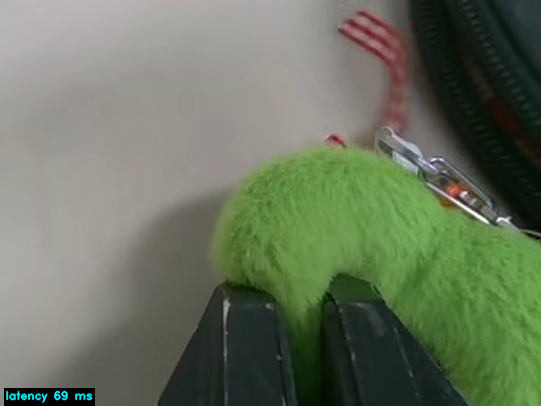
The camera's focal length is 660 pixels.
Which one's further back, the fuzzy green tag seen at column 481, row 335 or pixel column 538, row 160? Pixel column 538, row 160
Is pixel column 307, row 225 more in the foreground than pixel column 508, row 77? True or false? True
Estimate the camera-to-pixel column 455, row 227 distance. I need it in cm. 10.3 cm
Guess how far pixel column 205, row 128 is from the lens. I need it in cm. 13.1 cm
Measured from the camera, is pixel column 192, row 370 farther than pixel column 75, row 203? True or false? False
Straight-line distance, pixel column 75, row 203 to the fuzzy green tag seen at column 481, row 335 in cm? 7.2 cm
